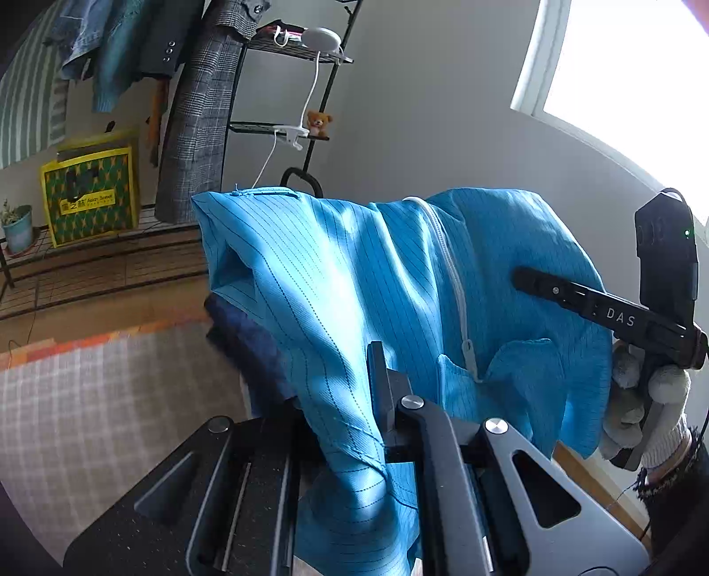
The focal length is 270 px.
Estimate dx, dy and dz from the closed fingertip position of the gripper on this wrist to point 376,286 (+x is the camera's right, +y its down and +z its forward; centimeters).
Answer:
(1.1, -3.2, 0.7)

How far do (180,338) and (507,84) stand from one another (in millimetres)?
1204

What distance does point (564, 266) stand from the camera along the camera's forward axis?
0.497ft

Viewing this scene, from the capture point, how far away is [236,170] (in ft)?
3.716

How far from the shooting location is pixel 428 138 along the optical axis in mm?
1014

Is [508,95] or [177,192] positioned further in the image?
[508,95]

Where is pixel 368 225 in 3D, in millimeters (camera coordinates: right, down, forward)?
(7, -29, 145)

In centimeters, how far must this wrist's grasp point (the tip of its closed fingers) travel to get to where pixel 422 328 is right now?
3.9

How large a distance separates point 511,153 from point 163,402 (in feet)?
3.664

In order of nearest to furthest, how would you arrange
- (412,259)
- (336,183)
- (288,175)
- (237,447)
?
(237,447) → (412,259) → (288,175) → (336,183)

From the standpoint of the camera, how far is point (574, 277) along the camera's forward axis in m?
0.145

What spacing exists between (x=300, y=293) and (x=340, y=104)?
5.242 ft

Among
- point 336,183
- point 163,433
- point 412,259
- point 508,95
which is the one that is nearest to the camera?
point 412,259

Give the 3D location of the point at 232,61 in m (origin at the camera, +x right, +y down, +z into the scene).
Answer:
(-0.308, -0.545, 0.463)

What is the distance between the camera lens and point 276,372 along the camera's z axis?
8.83 inches

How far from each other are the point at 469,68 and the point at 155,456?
4.522 feet

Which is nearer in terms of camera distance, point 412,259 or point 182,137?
point 412,259

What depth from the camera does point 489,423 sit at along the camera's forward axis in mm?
66

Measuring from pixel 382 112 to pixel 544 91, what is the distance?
777 millimetres

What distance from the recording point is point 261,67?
2.910 ft

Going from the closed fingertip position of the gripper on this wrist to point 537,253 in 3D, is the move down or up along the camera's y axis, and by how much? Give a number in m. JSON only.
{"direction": "up", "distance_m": 0.054}

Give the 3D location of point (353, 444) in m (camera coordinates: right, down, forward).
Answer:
(-0.001, 0.043, 0.062)

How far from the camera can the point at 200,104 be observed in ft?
1.463

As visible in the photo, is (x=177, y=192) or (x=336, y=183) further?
(x=336, y=183)

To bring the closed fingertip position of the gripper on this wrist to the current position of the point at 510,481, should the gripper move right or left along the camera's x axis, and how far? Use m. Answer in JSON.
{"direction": "right", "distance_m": 0.037}

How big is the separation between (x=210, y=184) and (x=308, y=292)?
0.743m

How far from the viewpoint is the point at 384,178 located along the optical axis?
48.86 inches
